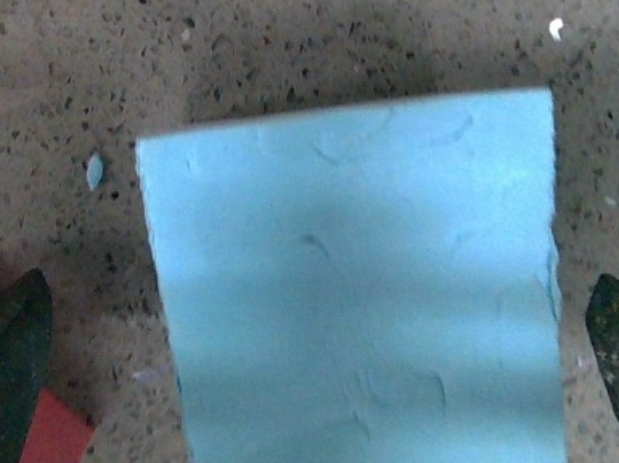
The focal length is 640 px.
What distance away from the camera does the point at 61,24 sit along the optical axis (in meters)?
0.140

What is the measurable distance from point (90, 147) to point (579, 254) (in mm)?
119

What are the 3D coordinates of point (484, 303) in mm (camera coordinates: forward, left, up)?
(98, -26, -10)

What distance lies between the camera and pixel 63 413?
0.499 ft

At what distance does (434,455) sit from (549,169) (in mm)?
46

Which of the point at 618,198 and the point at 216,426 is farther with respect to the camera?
the point at 618,198

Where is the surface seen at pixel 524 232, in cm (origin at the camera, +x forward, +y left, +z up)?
(9.6, -3.1, 0.0)

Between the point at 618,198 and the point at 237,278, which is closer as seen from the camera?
the point at 237,278

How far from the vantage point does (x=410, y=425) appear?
101 mm

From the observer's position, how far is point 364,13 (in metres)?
0.146

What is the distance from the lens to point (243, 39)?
0.144 m

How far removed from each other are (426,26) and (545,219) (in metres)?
0.069

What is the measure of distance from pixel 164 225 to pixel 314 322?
2.6 centimetres

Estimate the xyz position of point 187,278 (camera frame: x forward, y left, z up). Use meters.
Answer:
(0.094, 0.018, -0.007)

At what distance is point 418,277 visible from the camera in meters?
0.096

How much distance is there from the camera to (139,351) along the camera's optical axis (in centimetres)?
15.5

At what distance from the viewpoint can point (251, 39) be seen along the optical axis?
0.145m

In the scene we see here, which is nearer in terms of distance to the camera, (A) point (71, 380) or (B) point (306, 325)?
(B) point (306, 325)

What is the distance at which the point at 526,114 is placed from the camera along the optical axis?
94 mm

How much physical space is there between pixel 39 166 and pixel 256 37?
0.059 metres
